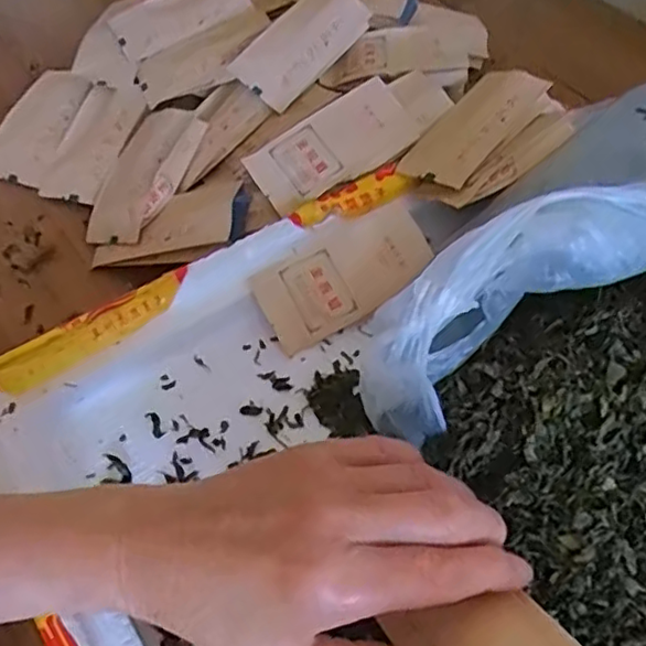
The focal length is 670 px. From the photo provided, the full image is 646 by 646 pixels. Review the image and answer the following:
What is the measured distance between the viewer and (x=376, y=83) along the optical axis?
447 mm

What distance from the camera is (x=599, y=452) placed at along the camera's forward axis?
1.027 ft

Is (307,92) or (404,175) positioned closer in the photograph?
(404,175)

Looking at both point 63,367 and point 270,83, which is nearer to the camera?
point 63,367

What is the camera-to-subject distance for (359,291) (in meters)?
0.399

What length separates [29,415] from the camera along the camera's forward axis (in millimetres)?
342

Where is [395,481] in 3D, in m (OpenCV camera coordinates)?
(0.027, 0.060, 0.254)

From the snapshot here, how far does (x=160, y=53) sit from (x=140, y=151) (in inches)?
3.81

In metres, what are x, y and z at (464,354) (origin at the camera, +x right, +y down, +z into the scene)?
(0.072, 0.016, 0.340)

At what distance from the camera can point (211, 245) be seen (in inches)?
16.04

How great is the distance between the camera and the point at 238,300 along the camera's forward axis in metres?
0.388

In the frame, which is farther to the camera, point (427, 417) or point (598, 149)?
point (598, 149)

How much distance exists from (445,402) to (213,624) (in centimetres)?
15.7

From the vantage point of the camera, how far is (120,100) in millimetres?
504

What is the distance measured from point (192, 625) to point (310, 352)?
0.183 m

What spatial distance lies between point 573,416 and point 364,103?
243 mm

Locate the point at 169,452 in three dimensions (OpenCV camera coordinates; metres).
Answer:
(-0.082, 0.069, 0.353)

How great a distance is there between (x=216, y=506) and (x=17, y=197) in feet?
1.065

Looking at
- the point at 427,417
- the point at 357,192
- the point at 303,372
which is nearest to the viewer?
the point at 427,417

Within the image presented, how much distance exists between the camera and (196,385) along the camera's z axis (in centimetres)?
37.6

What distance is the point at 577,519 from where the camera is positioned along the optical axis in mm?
298

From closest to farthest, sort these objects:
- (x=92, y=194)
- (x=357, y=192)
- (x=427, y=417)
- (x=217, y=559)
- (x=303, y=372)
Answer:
(x=217, y=559), (x=427, y=417), (x=303, y=372), (x=357, y=192), (x=92, y=194)

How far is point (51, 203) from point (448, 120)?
28.1cm
